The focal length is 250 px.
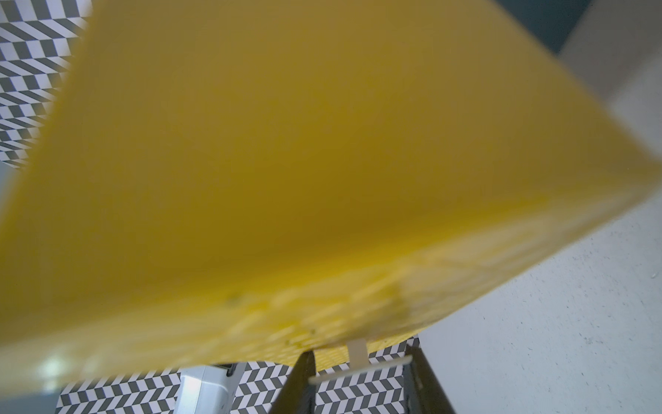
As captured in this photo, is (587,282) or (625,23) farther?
(587,282)

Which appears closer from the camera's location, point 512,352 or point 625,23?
point 625,23

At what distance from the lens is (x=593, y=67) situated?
156mm

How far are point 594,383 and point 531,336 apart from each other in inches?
2.25

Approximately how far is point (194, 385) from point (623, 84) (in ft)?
1.359

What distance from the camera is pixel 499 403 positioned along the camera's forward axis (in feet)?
0.979

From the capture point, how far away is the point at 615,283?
16.2cm

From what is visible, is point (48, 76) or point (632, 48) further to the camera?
point (48, 76)

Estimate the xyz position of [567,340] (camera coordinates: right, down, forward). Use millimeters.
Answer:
(198, 104, 200)

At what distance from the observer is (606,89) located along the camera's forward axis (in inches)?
5.91

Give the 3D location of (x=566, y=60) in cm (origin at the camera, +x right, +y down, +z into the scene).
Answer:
(16.5, -9.6, 17.2)

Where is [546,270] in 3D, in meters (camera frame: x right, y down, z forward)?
(0.191, 0.052, 0.214)

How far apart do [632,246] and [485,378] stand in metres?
0.254

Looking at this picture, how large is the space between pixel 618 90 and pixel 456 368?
40.6 cm

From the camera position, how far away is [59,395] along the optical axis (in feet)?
1.906

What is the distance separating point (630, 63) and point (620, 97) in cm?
1.6

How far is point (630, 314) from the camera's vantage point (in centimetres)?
15.4

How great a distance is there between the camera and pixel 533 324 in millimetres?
235

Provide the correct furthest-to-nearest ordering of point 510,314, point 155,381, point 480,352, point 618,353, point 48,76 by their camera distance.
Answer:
1. point 155,381
2. point 48,76
3. point 480,352
4. point 510,314
5. point 618,353

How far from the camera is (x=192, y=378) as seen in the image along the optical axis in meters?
0.261

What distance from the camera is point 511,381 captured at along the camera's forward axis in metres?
0.272

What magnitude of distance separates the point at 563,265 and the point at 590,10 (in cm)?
16.9

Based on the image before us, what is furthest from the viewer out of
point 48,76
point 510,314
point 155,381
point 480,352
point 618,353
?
point 155,381
